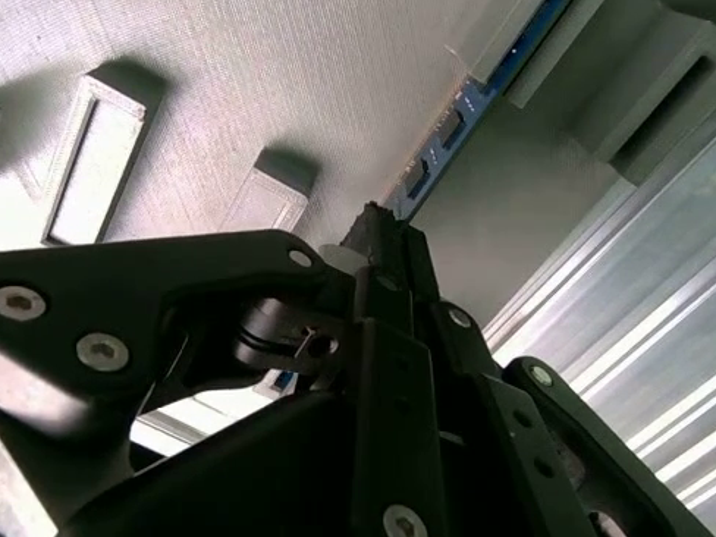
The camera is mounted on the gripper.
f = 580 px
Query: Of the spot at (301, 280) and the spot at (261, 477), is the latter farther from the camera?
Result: no
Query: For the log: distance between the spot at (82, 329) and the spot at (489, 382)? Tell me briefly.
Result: Somewhere around 67 mm.
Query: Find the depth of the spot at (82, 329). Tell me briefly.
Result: Close to 75 mm.
